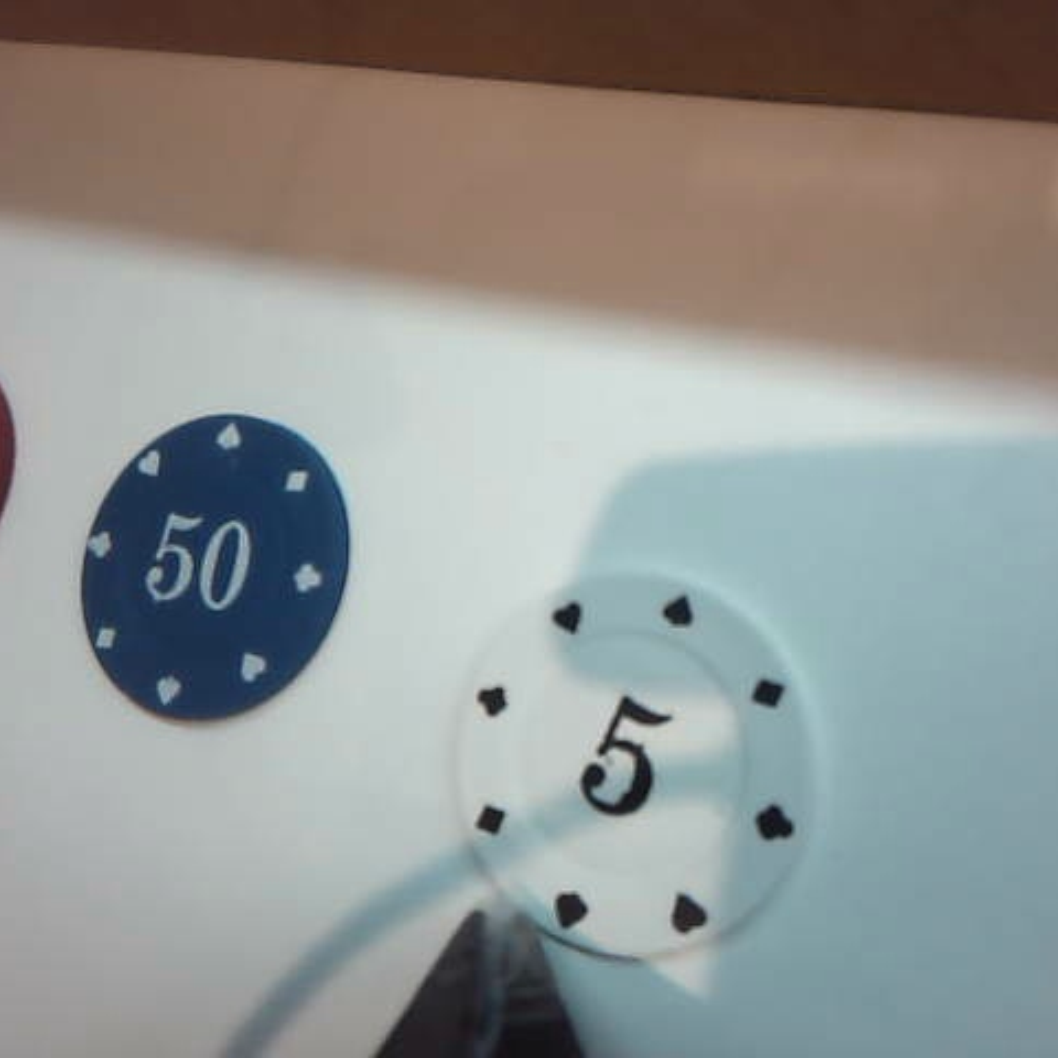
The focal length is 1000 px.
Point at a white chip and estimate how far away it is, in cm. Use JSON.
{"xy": [635, 810], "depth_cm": 10.6}
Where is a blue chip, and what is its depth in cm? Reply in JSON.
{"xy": [214, 567], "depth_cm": 12.7}
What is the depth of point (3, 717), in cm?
13.6
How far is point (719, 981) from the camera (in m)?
0.101
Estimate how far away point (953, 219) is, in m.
0.106
